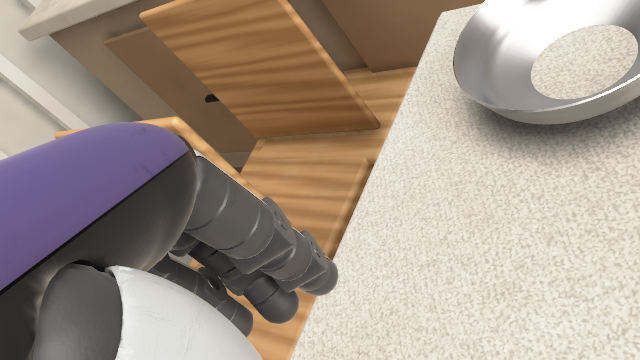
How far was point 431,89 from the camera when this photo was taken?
92.9 cm

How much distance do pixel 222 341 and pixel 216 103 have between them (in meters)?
1.976

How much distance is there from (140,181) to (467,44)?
0.755m

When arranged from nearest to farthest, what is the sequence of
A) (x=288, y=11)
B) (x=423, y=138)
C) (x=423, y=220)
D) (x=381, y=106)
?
(x=423, y=220) < (x=423, y=138) < (x=288, y=11) < (x=381, y=106)

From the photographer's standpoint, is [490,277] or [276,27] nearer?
[490,277]

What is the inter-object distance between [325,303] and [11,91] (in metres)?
2.245

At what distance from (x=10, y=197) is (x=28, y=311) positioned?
0.027m

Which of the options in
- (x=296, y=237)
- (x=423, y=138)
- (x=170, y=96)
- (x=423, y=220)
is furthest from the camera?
(x=170, y=96)

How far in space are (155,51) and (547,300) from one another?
161.7 centimetres

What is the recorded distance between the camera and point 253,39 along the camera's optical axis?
1.313 m

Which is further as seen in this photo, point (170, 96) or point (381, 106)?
point (170, 96)

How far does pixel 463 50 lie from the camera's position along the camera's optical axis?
2.756 feet

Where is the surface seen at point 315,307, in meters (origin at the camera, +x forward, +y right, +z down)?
(0.791, -0.006, 0.169)

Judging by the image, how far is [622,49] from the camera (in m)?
0.761

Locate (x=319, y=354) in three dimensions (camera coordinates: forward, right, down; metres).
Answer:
(0.740, -0.001, 0.217)

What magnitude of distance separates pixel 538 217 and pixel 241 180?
0.542 m

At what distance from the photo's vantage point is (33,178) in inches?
5.30

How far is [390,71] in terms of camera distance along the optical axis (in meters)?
1.536

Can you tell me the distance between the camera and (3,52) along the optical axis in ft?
8.209

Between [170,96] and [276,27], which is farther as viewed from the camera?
[170,96]

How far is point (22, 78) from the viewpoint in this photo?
249.1 centimetres

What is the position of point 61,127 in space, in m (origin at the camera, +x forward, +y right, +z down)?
(2.683, -1.163, -0.236)

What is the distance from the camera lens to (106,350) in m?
0.119
